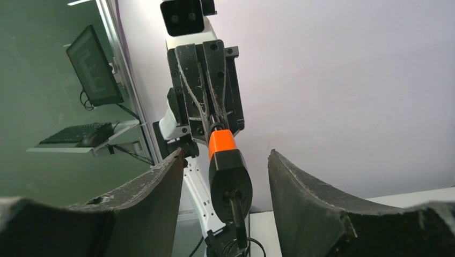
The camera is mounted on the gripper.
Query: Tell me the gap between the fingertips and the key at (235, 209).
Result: approximately 3.5 cm
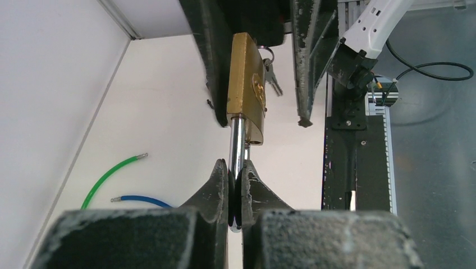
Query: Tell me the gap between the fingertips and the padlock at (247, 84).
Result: approximately 4.9 cm
